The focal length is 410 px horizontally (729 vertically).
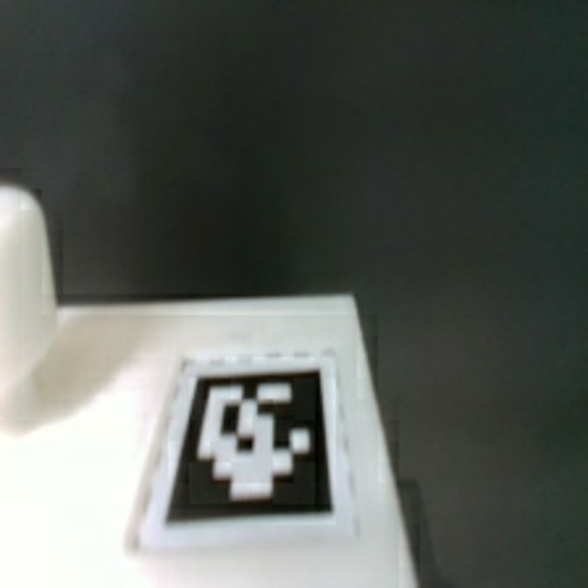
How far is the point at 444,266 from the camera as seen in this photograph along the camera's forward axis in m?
0.145

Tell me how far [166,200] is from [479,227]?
0.346 feet

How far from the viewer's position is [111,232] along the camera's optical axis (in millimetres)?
139

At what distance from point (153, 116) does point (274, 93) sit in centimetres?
3.8

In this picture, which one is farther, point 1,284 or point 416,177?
point 416,177

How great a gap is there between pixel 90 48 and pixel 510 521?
182 mm

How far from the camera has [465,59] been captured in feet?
0.427

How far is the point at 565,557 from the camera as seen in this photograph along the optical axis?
0.175 metres

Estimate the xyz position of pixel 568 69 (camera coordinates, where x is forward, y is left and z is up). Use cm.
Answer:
(13.2, -8.6, 3.9)

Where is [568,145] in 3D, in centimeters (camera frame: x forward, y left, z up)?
(13.7, -8.9, 2.7)

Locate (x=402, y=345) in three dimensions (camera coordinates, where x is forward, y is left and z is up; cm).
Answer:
(15.1, -3.8, -1.1)

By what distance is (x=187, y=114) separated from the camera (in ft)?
0.430

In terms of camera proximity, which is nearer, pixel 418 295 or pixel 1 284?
pixel 1 284

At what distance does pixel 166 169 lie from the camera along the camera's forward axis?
0.135 metres

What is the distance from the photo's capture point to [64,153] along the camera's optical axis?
0.435ft

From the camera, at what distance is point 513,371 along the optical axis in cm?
15.5

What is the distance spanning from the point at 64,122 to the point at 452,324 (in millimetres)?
136

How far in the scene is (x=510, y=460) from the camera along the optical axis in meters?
0.164

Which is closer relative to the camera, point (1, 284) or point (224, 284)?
point (1, 284)

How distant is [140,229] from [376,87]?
82mm
